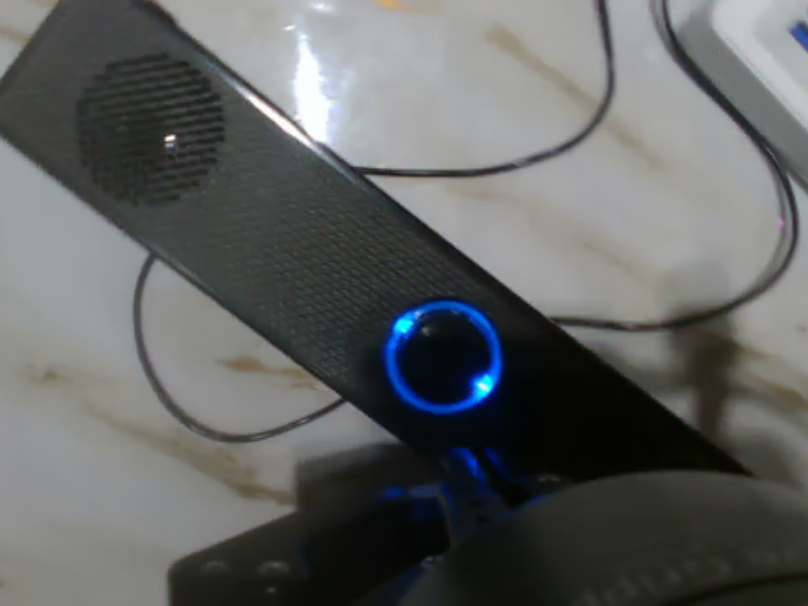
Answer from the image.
To pick up the knob, how wide is it across (millimeters)? 36
From the camera, how far is the speaker at (118, 103) (millimeters)? 230
How far from the camera would you say the knob is (millimeters)? 237
